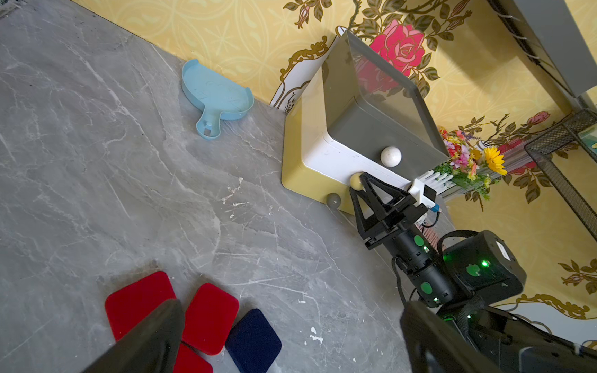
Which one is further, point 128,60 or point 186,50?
point 186,50

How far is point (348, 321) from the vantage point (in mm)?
393

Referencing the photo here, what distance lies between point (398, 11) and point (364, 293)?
49.8 cm

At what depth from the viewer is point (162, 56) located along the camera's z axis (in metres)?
0.433

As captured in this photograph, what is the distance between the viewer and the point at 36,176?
248 mm

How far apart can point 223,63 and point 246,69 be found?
0.050 m

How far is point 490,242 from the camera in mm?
295

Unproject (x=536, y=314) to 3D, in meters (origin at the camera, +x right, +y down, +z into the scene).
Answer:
(0.624, 0.315, 0.644)

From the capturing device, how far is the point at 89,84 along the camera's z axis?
1.074 feet

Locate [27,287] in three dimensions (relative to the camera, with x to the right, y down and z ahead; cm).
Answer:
(-25.6, 9.0, 20.9)

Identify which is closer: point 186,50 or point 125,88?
point 125,88

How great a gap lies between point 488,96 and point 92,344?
2.764 feet

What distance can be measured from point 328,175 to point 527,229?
681 millimetres

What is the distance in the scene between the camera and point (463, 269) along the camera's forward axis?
309mm

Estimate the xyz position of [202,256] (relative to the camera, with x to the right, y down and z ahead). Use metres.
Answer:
(-0.130, 0.088, 0.311)

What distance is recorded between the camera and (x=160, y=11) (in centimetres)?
41.1

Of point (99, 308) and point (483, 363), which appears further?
point (99, 308)

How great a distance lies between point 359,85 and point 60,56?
1.431 ft

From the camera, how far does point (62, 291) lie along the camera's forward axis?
8.73 inches

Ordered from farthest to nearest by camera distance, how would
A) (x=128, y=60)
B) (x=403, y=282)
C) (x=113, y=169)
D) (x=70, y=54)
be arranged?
(x=403, y=282)
(x=128, y=60)
(x=70, y=54)
(x=113, y=169)

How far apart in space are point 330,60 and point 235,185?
0.278m

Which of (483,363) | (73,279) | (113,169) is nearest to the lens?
(483,363)

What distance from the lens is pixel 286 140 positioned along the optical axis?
1.656ft
